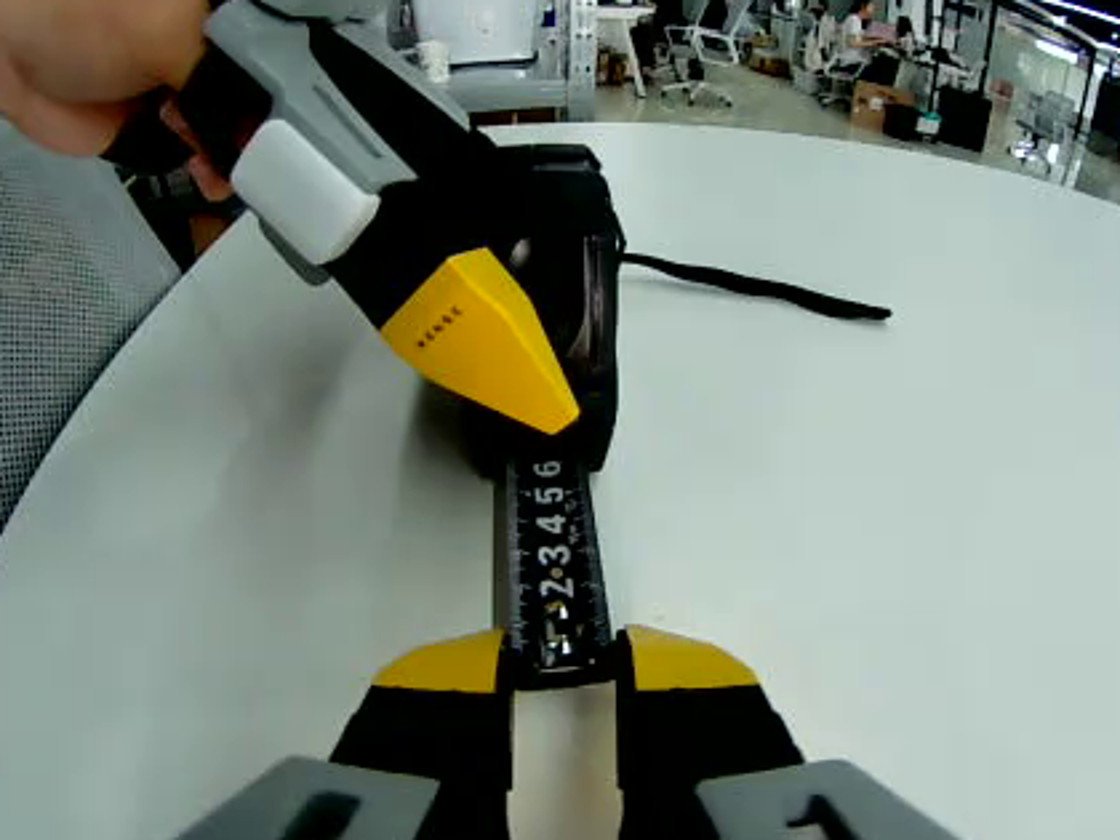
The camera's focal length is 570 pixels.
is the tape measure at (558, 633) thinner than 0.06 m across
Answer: Yes.
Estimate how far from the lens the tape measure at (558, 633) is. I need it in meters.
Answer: Looks like 0.117 m.
